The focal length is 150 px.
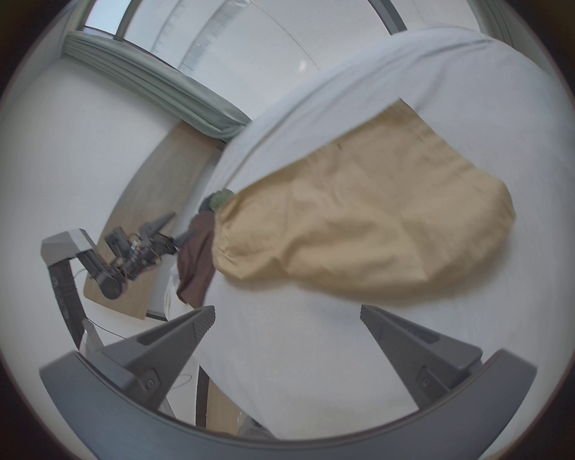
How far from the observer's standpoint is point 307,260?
187 millimetres

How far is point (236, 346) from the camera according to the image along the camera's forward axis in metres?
0.24

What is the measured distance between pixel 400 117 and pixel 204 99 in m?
1.33

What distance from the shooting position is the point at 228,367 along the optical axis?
0.23 meters

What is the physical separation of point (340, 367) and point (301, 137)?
18.59 inches

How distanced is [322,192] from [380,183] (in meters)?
0.09

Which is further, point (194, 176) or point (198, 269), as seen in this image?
point (194, 176)

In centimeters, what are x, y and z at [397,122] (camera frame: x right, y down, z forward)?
(16.7, -16.3, 17.4)

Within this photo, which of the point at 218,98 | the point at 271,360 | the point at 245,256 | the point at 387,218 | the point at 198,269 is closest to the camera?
the point at 387,218

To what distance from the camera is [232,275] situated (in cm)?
28.2

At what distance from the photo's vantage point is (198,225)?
538 millimetres

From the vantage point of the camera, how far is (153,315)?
64.9cm

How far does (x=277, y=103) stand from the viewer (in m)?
0.84

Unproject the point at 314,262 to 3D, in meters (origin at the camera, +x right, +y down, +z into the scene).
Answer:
(0.032, 0.037, 0.179)

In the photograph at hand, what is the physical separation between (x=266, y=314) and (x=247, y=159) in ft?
1.96

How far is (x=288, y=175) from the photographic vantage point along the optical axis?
0.29m

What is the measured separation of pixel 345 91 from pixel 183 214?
3.590ft

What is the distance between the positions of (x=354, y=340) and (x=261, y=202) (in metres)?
0.28

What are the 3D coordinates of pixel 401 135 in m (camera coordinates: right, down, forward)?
(0.167, -0.138, 0.173)

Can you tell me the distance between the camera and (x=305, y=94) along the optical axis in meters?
0.54

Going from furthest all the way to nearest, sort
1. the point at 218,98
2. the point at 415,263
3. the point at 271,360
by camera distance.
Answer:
1. the point at 218,98
2. the point at 271,360
3. the point at 415,263

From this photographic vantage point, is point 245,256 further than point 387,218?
Yes

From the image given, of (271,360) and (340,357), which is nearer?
(340,357)
